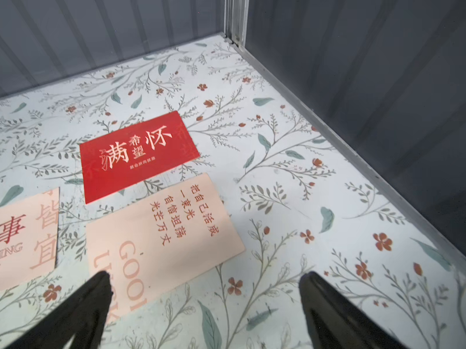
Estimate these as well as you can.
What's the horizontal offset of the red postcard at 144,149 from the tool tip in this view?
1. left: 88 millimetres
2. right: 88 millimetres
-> 1
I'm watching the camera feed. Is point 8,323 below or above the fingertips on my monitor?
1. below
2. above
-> 1
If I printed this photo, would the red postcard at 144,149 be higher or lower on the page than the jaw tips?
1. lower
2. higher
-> 2
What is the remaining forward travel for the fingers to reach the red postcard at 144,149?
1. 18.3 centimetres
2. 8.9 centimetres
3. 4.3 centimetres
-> 1
